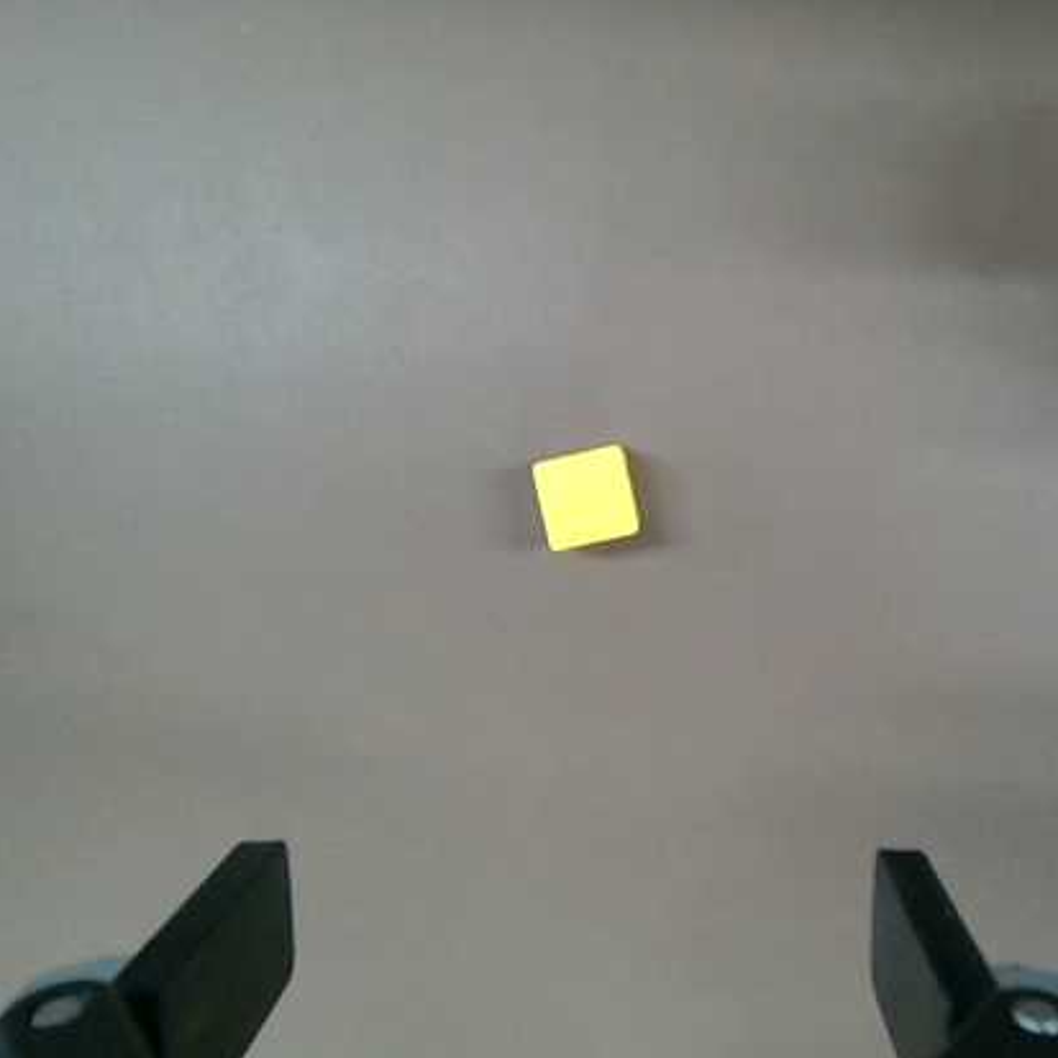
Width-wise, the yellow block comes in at 6 cm.
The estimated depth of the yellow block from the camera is 54 cm.
